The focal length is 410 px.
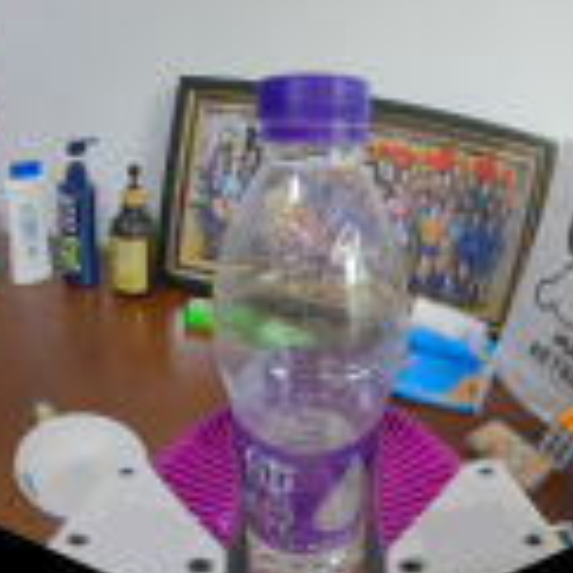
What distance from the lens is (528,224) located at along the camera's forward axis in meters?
0.562

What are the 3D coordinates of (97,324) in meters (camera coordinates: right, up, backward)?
(-0.270, -0.059, -0.546)

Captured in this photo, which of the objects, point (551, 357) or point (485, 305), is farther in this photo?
point (485, 305)

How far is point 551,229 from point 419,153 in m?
0.229

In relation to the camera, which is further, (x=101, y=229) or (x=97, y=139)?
(x=101, y=229)

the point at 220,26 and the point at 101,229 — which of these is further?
the point at 101,229

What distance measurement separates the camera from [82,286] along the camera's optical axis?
62.6cm

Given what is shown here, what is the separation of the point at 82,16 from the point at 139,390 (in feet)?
2.256

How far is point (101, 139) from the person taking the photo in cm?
69.0

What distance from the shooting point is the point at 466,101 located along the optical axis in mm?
578

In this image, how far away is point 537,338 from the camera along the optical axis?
468 mm

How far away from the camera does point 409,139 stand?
1.863 ft

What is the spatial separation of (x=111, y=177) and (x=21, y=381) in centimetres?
44.3

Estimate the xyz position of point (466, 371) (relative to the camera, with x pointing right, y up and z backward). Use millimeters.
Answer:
(215, -107, -461)

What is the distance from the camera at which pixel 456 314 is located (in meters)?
0.479

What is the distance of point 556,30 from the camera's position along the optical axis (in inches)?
19.43

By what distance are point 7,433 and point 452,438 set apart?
49.1 centimetres

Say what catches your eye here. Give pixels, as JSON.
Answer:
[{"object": "clear plastic water bottle", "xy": [310, 324]}]
